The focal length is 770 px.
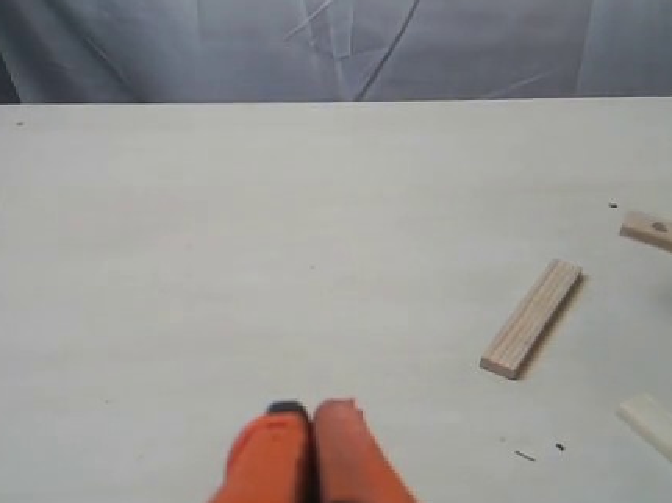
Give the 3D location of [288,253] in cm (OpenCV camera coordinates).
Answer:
(-3.0, 0.1, 48.0)

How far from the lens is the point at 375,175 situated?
57.1cm

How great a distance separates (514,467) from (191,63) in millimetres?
587

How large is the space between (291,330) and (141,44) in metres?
0.494

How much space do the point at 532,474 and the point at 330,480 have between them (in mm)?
279

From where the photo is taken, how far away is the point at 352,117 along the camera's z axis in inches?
25.84

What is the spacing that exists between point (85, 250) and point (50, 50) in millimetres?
450

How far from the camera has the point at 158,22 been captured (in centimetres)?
78.1

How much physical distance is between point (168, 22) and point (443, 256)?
0.447 metres

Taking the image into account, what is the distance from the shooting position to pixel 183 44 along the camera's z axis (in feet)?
2.593

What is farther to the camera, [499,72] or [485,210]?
[499,72]

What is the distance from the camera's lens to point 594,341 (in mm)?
424

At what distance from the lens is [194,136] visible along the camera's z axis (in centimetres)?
61.2

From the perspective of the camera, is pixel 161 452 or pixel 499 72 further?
pixel 499 72

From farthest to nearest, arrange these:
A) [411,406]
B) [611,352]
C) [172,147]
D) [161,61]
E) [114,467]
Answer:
1. [161,61]
2. [172,147]
3. [611,352]
4. [411,406]
5. [114,467]

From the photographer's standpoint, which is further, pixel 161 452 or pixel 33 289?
pixel 33 289

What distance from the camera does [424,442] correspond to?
1.173ft

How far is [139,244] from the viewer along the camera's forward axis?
483 millimetres

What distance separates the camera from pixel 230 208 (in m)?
0.523

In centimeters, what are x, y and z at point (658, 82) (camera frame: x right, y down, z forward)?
(34.3, -18.1, 84.2)

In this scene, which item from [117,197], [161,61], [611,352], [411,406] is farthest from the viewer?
[161,61]

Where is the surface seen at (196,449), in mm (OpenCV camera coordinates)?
(-63, 90, 347)

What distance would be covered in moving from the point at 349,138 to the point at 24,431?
0.359m
